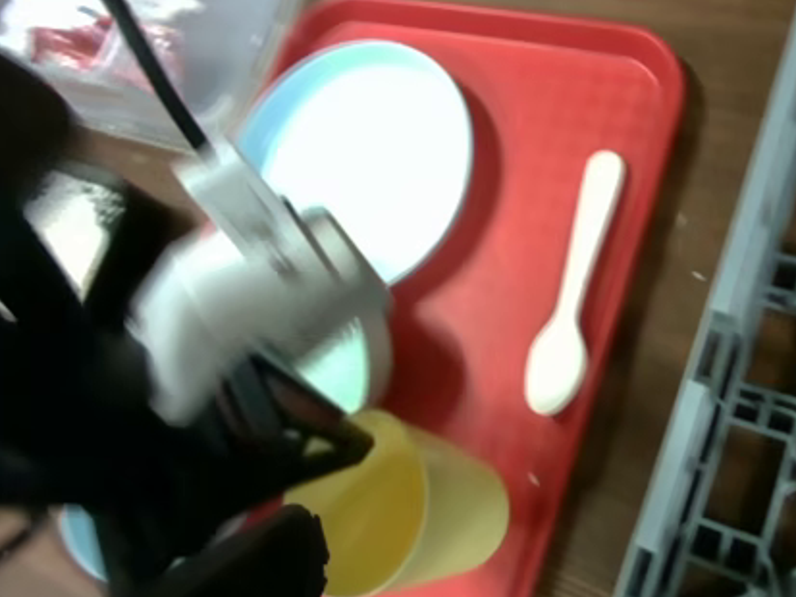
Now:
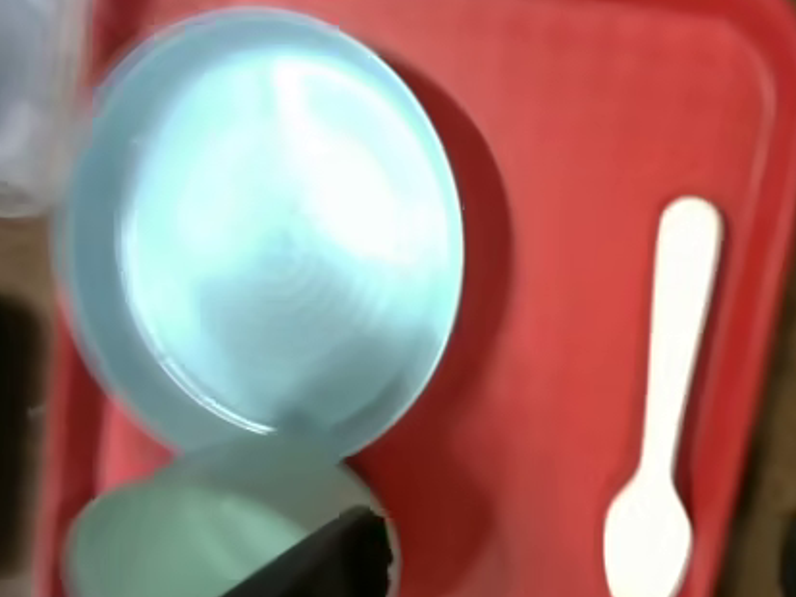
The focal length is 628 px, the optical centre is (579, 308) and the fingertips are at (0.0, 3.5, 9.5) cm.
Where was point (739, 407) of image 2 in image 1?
[622, 276]
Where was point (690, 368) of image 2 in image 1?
[595, 253]
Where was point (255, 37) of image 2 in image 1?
[374, 55]
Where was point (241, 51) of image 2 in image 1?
[365, 63]
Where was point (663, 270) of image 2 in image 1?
[585, 191]
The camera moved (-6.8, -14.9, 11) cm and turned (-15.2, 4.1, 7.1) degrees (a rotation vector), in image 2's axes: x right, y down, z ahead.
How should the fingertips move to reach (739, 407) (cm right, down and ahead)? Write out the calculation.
In image 1: (622, 276)
Lens distortion: small
Corrected for the turn = (622, 276) rotated by (15.2, -4.1, -7.1) degrees = (563, 101)
Parallax in y = 101 - 407 = -306 px
Pixels from centre = 101 - 308 = -207 px
Depth = (focal length * move down - pixels from centre * move ahead) / parallax = (628 * (-14.9) - (-207) * 11) / (-306) = (-9357.2 - (-2277)) / (-306) = -7080.2 / (-306) = 23.1 cm
Right of the camera = (x - centre x) * depth / focal length = (739 - 579) * 23.1 / 628 = 5.9 cm
Down from the camera = (y - centre y) * depth / focal length = (407 - 308) * 23.1 / 628 = 3.6 cm
Offset = (right, down, depth) - fingertips = (5.9, 3.6, 23.1) - (0.0, 3.5, 9.5) = (5.9, 0.1, 13.6) cm
If I closed now, would that point be between the fingertips? no
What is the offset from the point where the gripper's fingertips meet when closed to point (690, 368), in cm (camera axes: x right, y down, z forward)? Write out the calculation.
In image 1: (595, 253)
Lens distortion: small
Corrected for the turn = (595, 253) rotated by (15.2, -4.1, -7.1) degrees = (531, 78)
Parallax in y = 78 - 368 = -290 px
Pixels from centre = 78 - 308 = -230 px
Depth = (focal length * move down - pixels from centre * move ahead) / parallax = (628 * (-14.9) - (-230) * 11) / (-290) = (-9357.2 - (-2530)) / (-290) = -6827.2 / (-290) = 23.5 cm
Right of the camera = (x - centre x) * depth / focal length = (690 - 579) * 23.5 / 628 = 4.2 cm
Down from the camera = (y - centre y) * depth / focal length = (368 - 308) * 23.5 / 628 = 2.2 cm
Offset = (right, down, depth) - fingertips = (4.2, 2.2, 23.5) - (0.0, 3.5, 9.5) = (4.2, -1.3, 14.0) cm
If I closed now, would that point be between the fingertips? no
